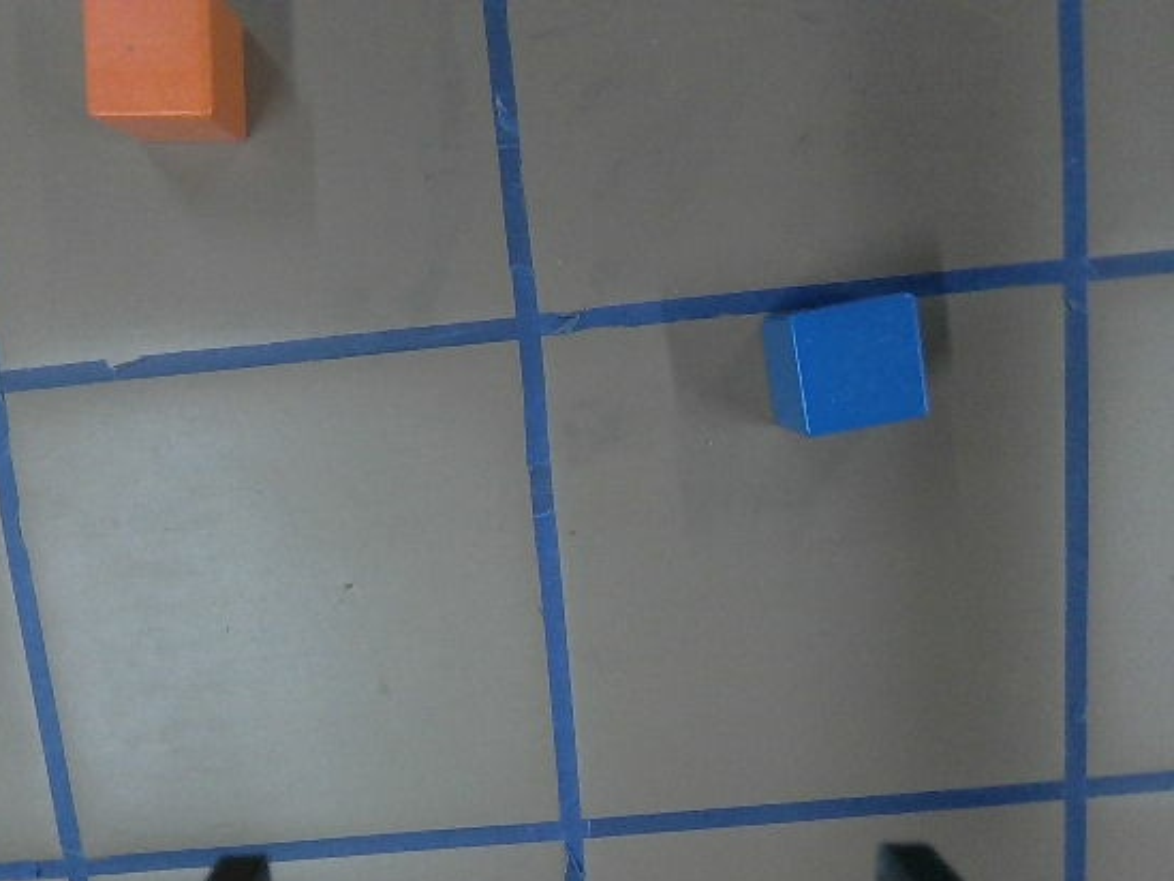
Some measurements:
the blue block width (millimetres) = 63
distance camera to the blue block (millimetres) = 387
